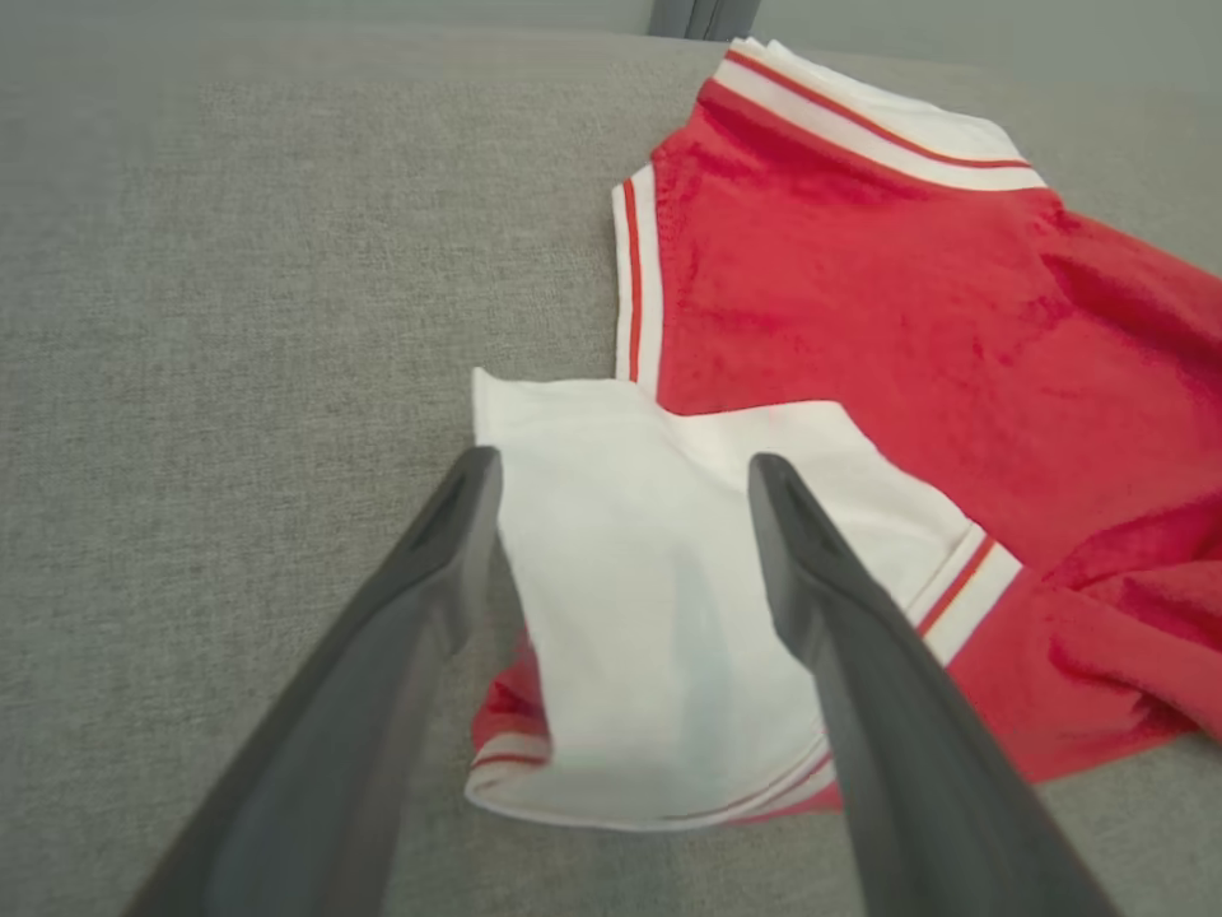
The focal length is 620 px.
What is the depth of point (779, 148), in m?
0.234
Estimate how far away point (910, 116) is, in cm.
24.9
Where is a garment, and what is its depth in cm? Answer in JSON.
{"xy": [676, 740], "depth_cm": 11.3}
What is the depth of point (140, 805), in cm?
12.5
